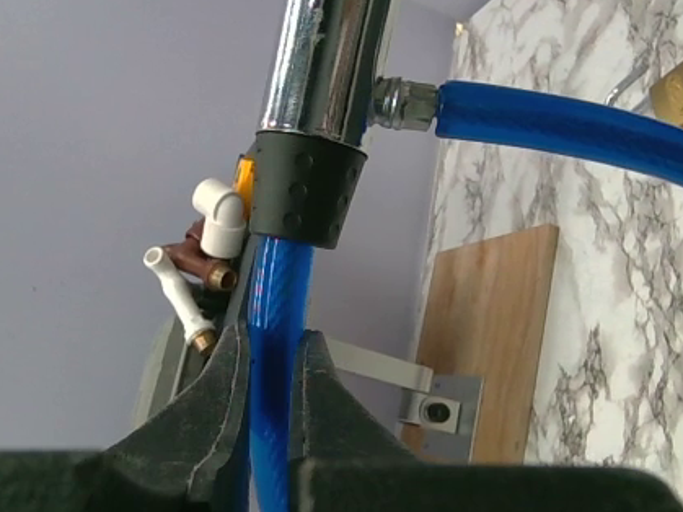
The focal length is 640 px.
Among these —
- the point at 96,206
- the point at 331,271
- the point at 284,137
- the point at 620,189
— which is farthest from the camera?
the point at 331,271

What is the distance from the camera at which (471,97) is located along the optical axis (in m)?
0.14

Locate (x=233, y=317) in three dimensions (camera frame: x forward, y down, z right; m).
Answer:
(0.530, 0.051, -0.090)

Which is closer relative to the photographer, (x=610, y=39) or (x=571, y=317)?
(x=571, y=317)

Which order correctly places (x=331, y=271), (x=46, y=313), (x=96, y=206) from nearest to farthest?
(x=46, y=313) < (x=96, y=206) < (x=331, y=271)

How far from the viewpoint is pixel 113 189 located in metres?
0.78

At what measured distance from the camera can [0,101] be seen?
2.451 feet

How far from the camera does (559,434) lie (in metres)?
0.61

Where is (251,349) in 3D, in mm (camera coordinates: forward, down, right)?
(133, 20, -19)

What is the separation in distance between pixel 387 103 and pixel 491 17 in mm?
944

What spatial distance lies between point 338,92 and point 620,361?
0.53 metres

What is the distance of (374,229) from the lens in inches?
37.13

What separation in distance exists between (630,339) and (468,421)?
0.21 metres

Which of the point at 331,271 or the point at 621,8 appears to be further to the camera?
the point at 331,271

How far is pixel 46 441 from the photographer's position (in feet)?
2.26

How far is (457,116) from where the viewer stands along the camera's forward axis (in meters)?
0.14

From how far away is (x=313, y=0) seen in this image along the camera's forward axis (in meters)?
0.13

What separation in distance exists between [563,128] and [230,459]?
0.318 ft

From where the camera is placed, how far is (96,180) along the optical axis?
2.542 feet

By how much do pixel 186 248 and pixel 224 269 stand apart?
5.8cm

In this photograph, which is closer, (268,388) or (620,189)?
(268,388)

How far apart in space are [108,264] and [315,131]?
69.0cm

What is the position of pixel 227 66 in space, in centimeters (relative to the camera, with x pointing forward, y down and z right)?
(88.6, -26.4, -16.0)
